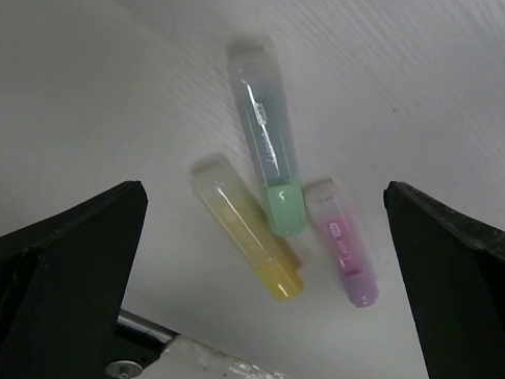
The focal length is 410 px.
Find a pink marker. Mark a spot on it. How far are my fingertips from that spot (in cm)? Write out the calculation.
Where the fingertips would meet: at (265, 189), depth ≈ 14.9 cm
Pink marker: at (332, 222), depth ≈ 24.8 cm
Ahead = object depth - fingertip depth = 24.8 - 14.9 = 9.9 cm
Right of the fingertips ≈ 3.7 cm
Down from the fingertips ≈ 3.0 cm
Distance = √(ahead² + right² + down²) = √(9.9² + 3.7² + 3.0²) = 11.0 cm
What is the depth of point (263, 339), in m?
0.34
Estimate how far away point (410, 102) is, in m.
0.22
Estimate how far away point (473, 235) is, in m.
0.09
